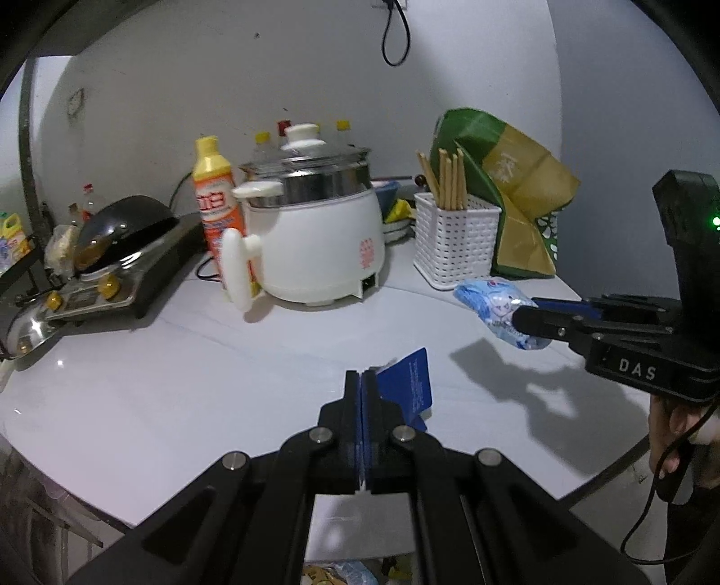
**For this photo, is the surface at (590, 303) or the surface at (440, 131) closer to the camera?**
Depth-wise, of the surface at (590, 303) and the surface at (440, 131), the nearer is the surface at (590, 303).

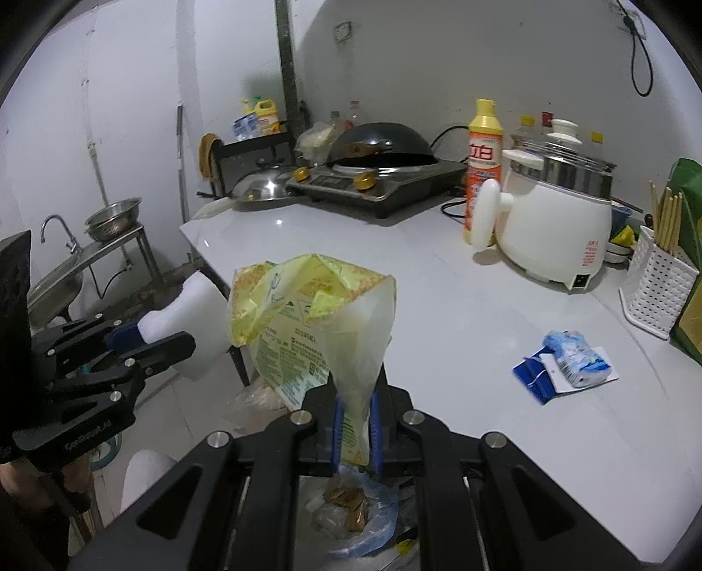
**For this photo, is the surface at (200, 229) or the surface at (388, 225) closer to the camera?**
Depth-wise, of the surface at (200, 229) and the surface at (388, 225), the nearer is the surface at (388, 225).

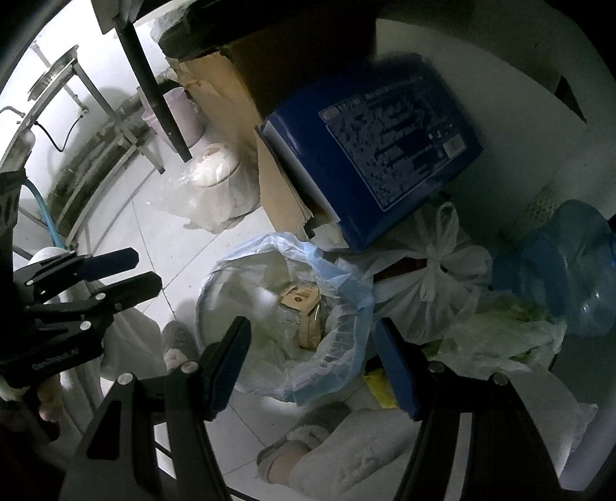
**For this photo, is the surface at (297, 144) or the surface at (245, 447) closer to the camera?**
Depth-wise, of the surface at (297, 144) and the surface at (245, 447), the nearer is the surface at (297, 144).

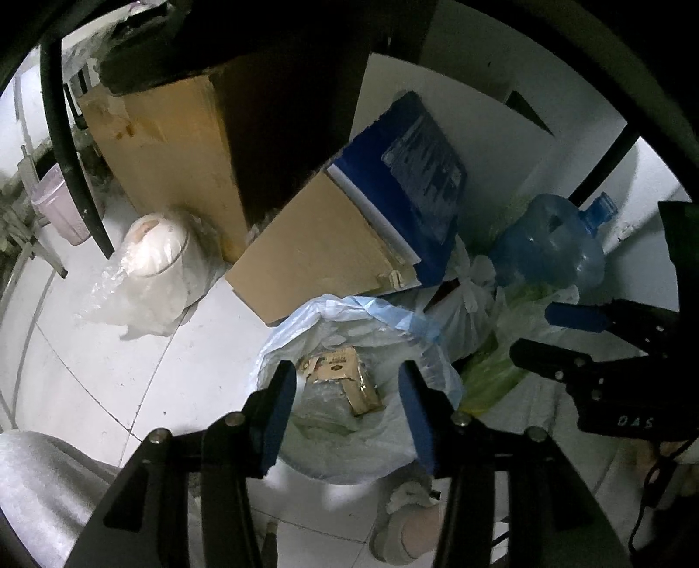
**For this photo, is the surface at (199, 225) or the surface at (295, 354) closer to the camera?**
Depth-wise, of the surface at (199, 225) and the surface at (295, 354), the nearer is the surface at (295, 354).

